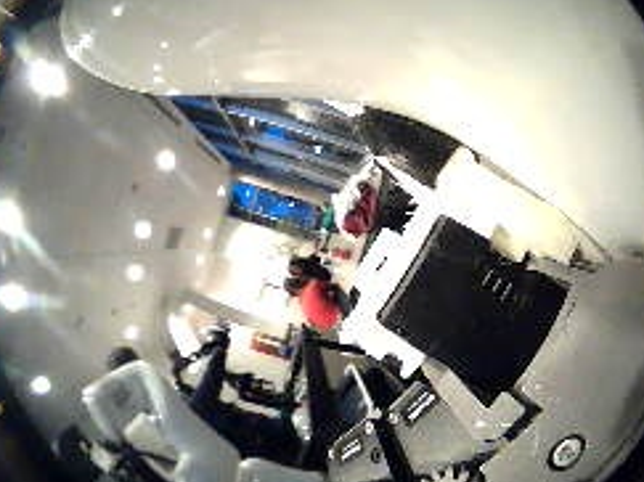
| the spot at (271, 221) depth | 6.594 m |
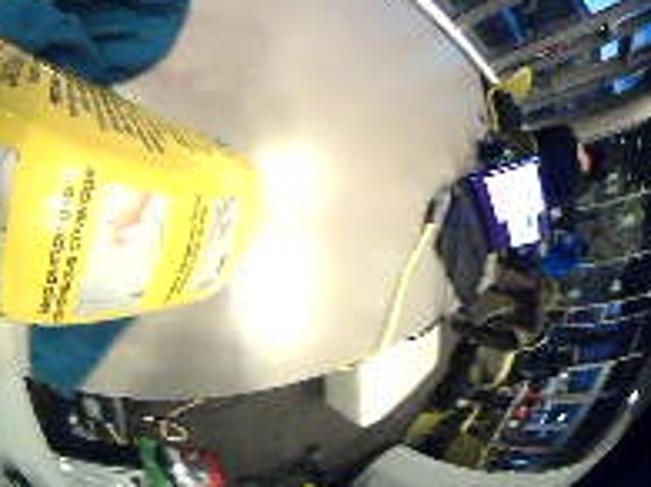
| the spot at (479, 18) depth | 1.734 m |
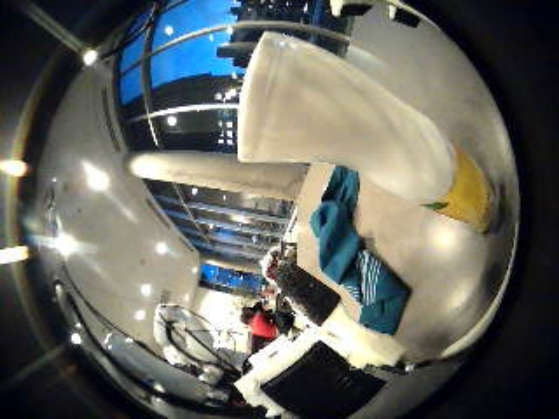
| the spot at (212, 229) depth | 4.857 m |
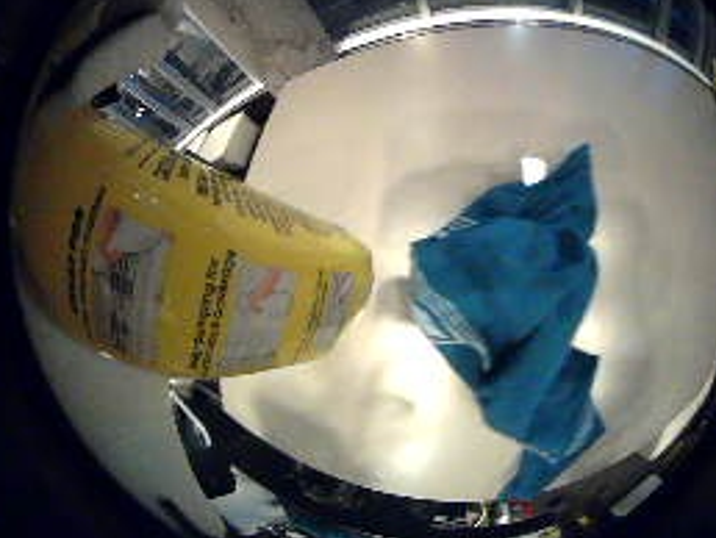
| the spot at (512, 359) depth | 0.149 m |
